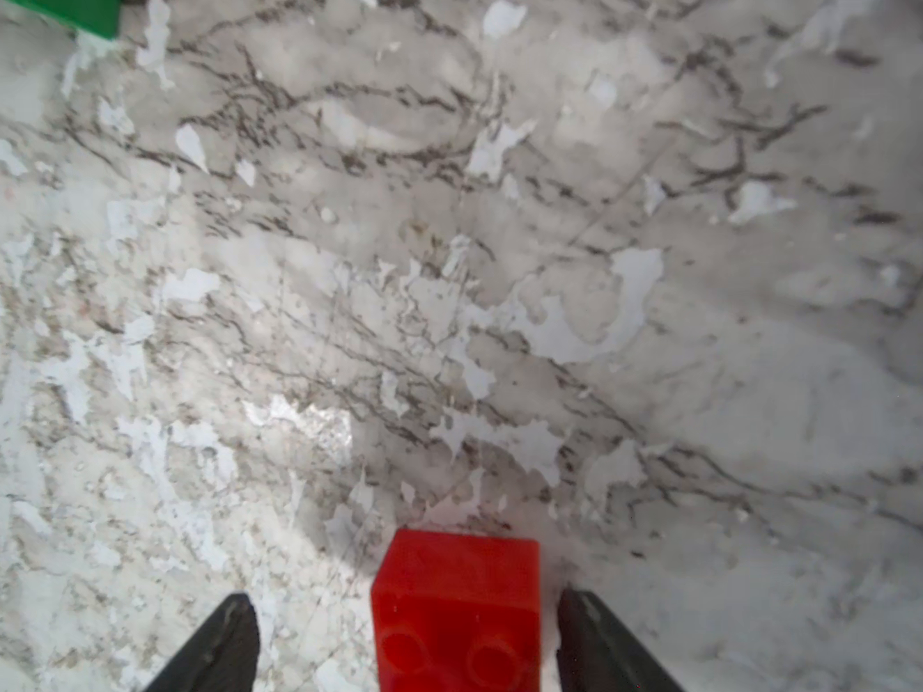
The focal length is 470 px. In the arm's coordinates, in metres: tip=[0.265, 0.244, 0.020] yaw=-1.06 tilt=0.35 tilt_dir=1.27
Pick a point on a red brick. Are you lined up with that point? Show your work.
Red brick: pixel (456, 631)
Going straight down, the gripper lands at: (400, 625)
Offset right in the image ≈ 0.012 m
Offset up in the image ≈ 0.007 m
Image right, in the arm's axes = (cos(yaw), sin(yaw)) = (cos(-1.06), sin(-1.06)) = (0.489, -0.872)
Image up, in the arm's axes = (-sin(yaw), cos(yaw)) = (0.872, 0.489)
Move = offset right · image right + offset up · image up = 0.012 · (0.489, -0.872) + 0.007 · (0.872, 0.489) = (0.012, -0.007) m
New position = tip + move = (0.265, 0.244) + (0.012, -0.007) = (0.277, 0.237) m
Length of the move = √(0.012² + (-0.007)²) = 0.014 m
Lined up (within 0.02 m)? 0.014 < 0.02, so yes
